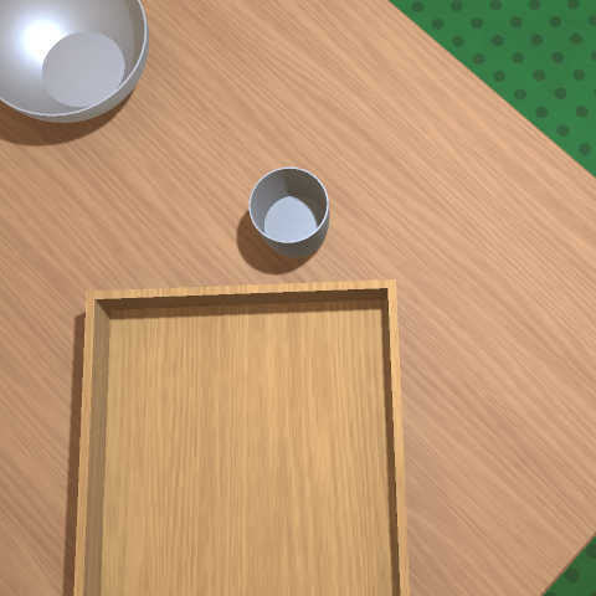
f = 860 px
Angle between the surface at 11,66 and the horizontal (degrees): 51°
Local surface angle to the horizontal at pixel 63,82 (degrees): 0°
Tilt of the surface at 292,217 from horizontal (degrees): 0°
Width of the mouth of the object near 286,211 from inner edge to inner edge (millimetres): 50 millimetres
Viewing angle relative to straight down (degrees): 14°
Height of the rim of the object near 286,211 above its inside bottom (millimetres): 43 millimetres
